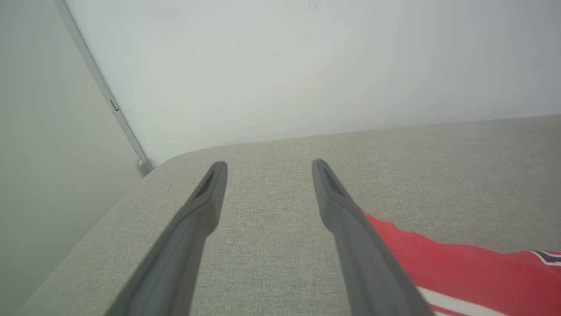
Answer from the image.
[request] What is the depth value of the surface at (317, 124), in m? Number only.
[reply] 0.645
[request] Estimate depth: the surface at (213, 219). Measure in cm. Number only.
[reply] 8.6
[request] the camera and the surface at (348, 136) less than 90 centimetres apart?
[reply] yes
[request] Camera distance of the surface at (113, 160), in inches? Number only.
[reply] 27.5
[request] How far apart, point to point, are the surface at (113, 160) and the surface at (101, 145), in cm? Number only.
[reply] 6.5
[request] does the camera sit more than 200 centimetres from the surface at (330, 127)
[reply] no
